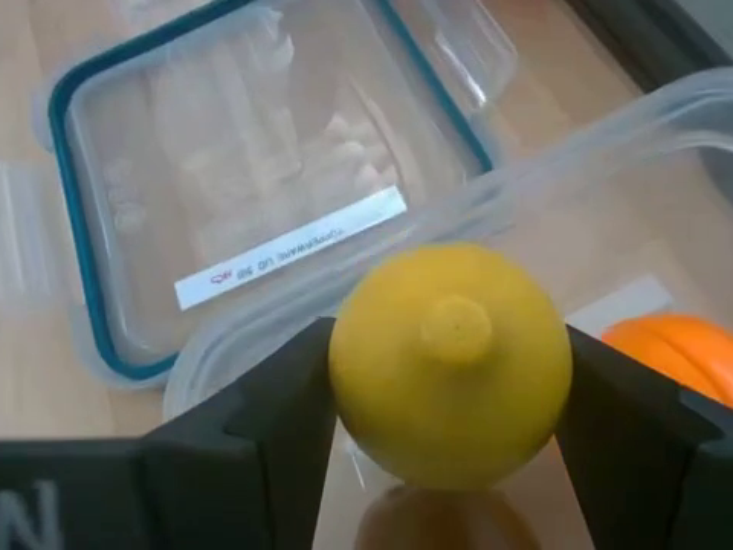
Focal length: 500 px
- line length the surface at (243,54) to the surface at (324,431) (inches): 7.8
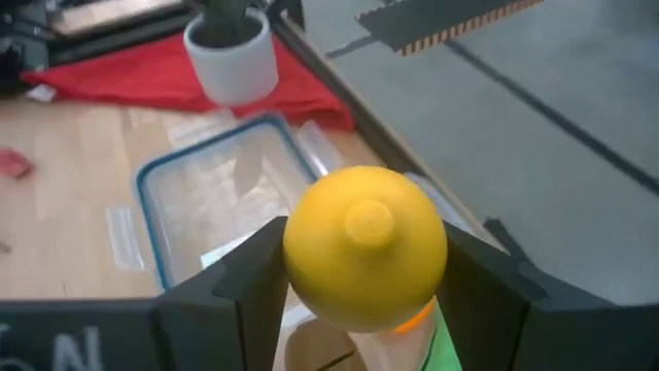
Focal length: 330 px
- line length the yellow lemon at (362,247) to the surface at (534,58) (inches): 83.1
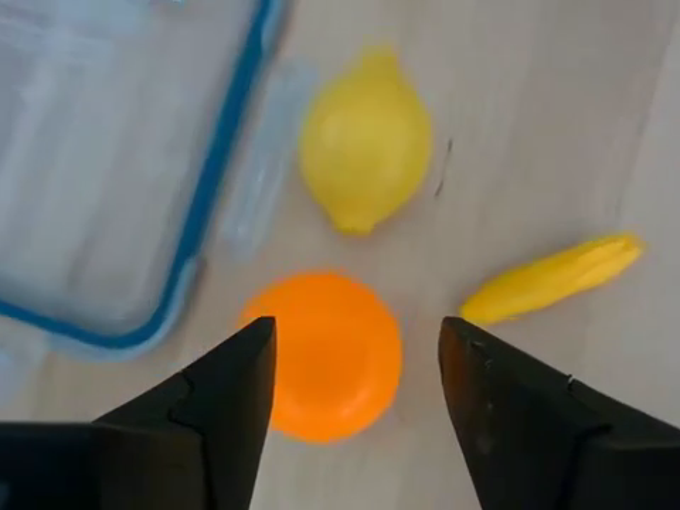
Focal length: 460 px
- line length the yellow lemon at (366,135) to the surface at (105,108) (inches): 3.9
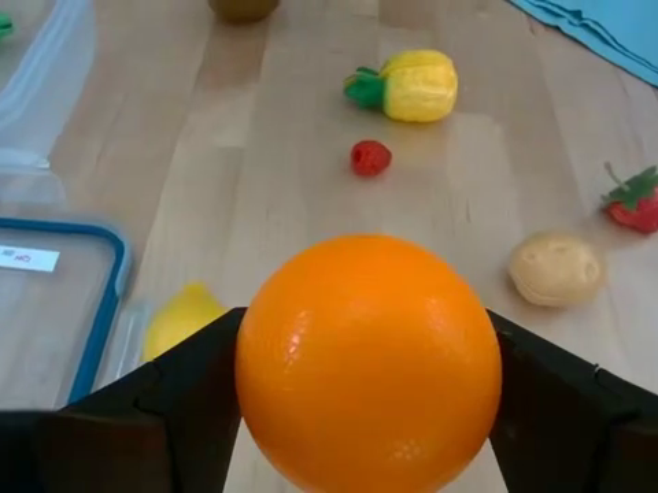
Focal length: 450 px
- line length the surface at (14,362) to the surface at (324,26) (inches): 13.0
